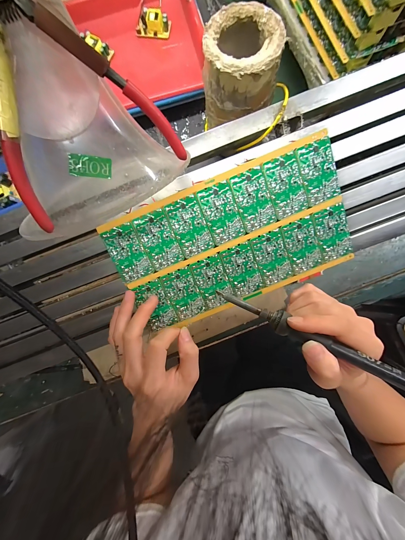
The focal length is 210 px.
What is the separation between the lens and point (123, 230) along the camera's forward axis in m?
0.225

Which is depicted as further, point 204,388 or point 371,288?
point 371,288

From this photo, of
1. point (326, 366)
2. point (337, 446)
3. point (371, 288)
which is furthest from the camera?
point (371, 288)

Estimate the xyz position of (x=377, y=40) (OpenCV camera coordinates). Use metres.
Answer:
(0.212, -0.278, 0.250)

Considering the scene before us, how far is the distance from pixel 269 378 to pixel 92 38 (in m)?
0.768

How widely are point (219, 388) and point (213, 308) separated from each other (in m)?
0.328

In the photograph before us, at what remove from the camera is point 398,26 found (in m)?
0.244

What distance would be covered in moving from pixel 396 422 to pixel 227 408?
268 millimetres

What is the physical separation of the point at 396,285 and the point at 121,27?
0.974 metres

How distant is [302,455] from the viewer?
0.278m

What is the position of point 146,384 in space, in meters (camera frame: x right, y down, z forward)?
(-0.055, 0.113, 0.203)

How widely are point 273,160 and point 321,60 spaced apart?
23.1 cm

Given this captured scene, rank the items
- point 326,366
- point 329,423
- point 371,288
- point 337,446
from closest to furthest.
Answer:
point 326,366
point 337,446
point 329,423
point 371,288

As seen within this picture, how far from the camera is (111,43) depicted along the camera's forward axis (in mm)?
400

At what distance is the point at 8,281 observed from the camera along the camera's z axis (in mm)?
292

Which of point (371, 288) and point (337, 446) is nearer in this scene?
point (337, 446)

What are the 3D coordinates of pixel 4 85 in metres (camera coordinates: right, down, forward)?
(-0.112, -0.104, 0.116)

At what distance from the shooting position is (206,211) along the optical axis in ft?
0.744

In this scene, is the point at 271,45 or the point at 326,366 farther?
the point at 271,45

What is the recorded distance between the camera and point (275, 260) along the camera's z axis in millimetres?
246

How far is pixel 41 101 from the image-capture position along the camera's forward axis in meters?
0.136

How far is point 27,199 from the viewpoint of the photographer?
0.454ft

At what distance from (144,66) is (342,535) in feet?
2.312
